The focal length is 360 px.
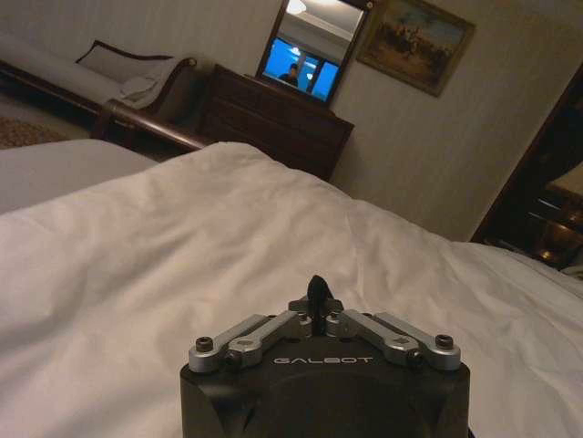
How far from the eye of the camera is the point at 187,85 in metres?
2.67

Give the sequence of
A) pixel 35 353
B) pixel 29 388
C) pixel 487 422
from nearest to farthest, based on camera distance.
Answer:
1. pixel 29 388
2. pixel 35 353
3. pixel 487 422

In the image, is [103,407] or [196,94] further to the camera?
[196,94]

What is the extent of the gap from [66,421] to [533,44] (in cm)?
386.8

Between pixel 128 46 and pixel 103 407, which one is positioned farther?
pixel 128 46

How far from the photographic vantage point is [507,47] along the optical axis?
3.01 m

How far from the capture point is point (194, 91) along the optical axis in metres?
2.82

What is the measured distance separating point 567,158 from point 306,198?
2.94m

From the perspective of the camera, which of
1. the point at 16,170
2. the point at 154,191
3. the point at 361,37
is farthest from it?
the point at 361,37

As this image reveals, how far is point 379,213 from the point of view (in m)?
1.33

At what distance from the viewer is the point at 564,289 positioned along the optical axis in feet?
3.46

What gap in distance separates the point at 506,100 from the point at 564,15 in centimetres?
73.8

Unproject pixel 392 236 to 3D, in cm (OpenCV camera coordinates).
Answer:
(29.1, 4.1, 105.8)

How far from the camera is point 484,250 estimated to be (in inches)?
55.00

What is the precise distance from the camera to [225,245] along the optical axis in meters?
0.56

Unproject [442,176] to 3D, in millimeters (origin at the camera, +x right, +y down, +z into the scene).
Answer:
(1391, -431, 3351)

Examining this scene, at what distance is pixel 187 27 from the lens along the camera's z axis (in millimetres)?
3076

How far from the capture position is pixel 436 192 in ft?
11.13

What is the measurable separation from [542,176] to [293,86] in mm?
2262

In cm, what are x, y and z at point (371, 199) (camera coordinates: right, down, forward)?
(74.1, -22.2, 342.6)

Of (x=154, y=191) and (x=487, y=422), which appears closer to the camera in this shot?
(x=487, y=422)

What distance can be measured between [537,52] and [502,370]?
343.1 cm

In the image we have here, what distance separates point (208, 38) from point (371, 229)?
2.78 meters
